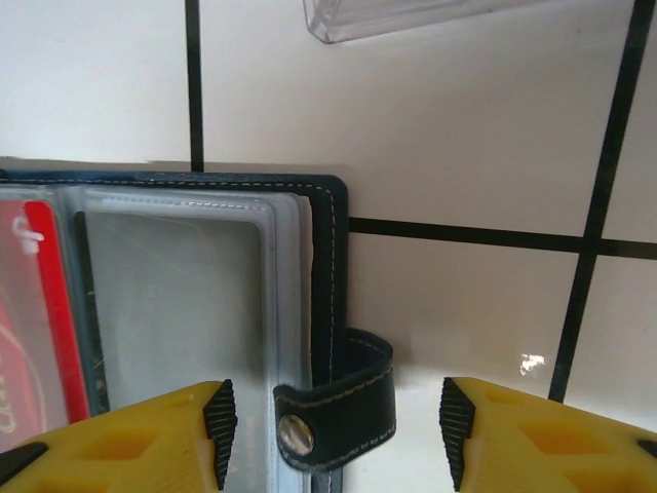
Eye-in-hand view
Is the card holder at x=270, y=230 within a radius of 3 inches around the gripper fingertips?
(A) No (B) Yes
B
